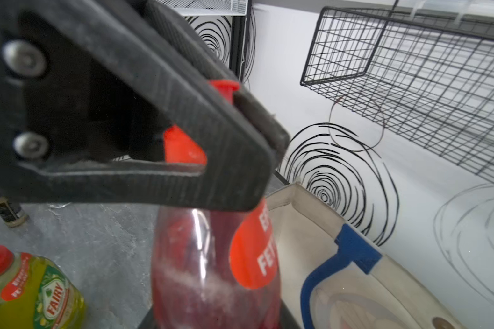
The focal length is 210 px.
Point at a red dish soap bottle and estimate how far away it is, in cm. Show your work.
Position in the image: (215, 280)
Edge pixels: (152, 290), (280, 280)
Apparent span = sqrt((280 - 152)^2 + (290 - 280)^2) = 128 px
Physical span: about 4.0 cm
Distance from the camera = focal length * physical span / apparent span = 210 * 4.0 / 128 = 6.6 cm
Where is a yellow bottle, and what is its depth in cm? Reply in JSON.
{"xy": [33, 302], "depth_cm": 25.5}
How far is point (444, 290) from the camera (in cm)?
37.5
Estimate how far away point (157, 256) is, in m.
0.065
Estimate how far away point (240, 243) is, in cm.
6.1
